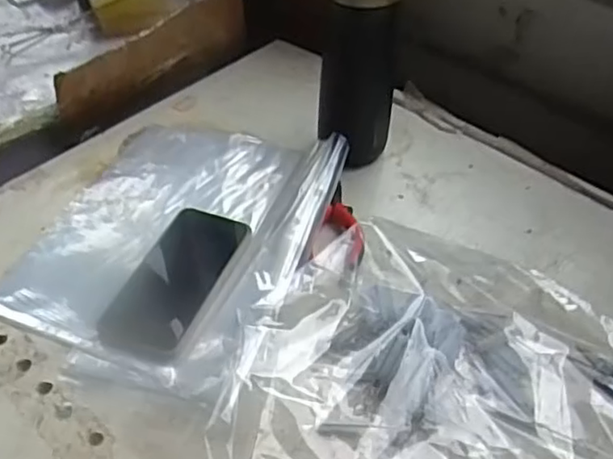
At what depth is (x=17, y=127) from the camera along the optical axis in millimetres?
709

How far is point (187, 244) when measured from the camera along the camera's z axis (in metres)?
0.602

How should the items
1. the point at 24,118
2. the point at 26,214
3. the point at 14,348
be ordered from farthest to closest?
the point at 24,118 > the point at 26,214 > the point at 14,348

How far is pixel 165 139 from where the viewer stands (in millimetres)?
740

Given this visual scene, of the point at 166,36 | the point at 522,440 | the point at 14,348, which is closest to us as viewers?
the point at 522,440

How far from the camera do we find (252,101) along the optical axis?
0.810 metres

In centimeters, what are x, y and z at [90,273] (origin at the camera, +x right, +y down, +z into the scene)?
(-20.4, 4.2, 58.1)

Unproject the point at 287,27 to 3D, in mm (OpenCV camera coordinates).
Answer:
(-32, -274, 918)

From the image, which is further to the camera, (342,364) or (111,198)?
(111,198)

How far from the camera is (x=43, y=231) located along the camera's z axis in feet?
2.061

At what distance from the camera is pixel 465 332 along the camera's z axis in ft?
1.741

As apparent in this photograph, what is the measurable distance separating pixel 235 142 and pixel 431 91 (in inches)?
12.48

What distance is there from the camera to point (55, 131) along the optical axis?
2.455 feet

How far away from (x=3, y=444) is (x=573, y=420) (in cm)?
43.0

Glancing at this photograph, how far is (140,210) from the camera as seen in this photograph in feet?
2.127

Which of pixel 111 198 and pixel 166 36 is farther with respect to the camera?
pixel 166 36

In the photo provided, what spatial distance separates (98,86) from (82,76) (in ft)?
0.103

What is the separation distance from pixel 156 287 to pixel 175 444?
15.8 centimetres

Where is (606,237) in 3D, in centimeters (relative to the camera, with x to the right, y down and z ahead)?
(28.1, 1.1, 64.1)

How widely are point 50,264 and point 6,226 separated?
8.2 cm

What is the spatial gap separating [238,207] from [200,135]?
0.472ft

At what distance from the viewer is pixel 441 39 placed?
0.878 meters

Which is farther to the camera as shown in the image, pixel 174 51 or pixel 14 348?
pixel 174 51
